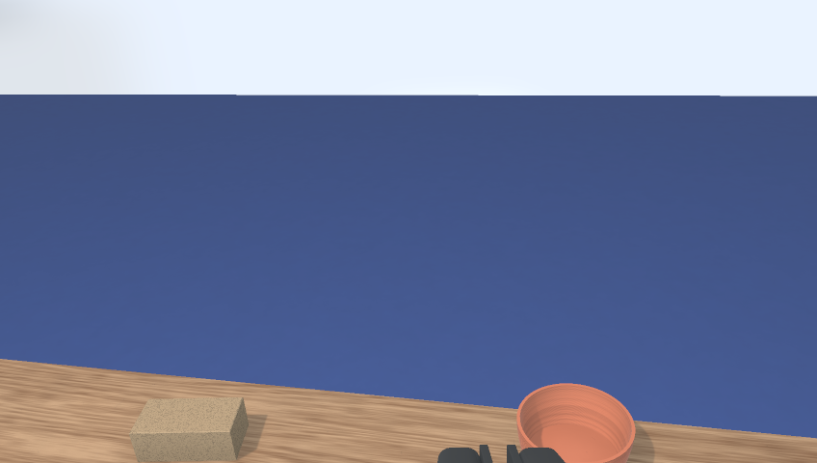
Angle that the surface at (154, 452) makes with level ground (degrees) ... 90°
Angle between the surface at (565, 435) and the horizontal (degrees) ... 0°
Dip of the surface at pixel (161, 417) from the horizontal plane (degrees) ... 0°
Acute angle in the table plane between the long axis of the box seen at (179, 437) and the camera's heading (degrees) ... 87°
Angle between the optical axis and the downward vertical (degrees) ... 64°
